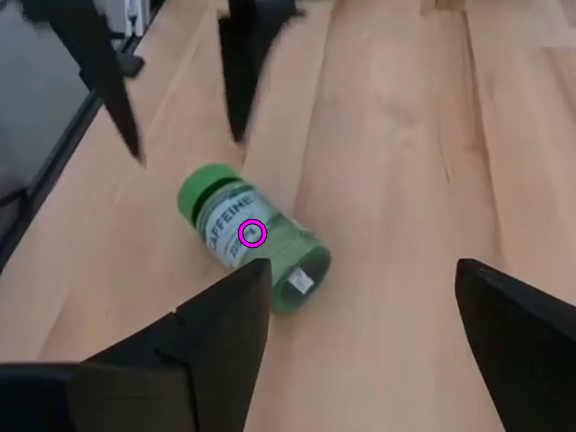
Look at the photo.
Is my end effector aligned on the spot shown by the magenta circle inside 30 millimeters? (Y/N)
N
